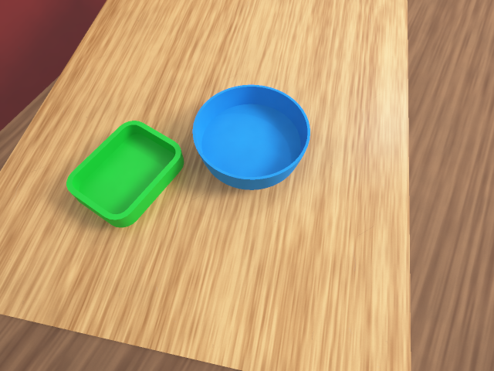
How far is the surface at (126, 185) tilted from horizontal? 0 degrees
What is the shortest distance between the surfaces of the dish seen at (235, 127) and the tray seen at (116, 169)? 0.015 metres
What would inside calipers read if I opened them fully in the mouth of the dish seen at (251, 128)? 0.104 metres
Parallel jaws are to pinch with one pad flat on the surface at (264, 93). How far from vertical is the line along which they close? 81 degrees
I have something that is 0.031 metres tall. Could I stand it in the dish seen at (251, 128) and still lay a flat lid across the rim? no
